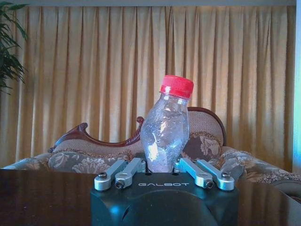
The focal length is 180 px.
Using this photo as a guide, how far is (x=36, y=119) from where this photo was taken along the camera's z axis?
7.737 feet

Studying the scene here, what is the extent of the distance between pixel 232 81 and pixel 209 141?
116.9 centimetres

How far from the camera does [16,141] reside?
7.750ft

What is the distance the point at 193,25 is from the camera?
232.5 centimetres

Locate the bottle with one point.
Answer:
(165, 128)

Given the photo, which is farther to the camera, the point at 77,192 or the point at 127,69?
the point at 127,69

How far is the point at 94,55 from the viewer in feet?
7.683

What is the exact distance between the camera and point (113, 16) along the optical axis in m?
2.336

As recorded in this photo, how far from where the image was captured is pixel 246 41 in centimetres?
228.6

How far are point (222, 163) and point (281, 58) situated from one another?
5.921 ft

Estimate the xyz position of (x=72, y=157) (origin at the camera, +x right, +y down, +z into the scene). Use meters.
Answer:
(-0.634, 0.360, 1.536)

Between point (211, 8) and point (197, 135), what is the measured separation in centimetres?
175.8

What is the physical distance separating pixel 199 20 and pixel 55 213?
8.320 ft

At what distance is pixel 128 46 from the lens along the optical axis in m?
2.324

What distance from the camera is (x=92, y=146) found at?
1747mm

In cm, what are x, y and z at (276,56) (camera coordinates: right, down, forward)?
(158.3, -71.2, 226.4)
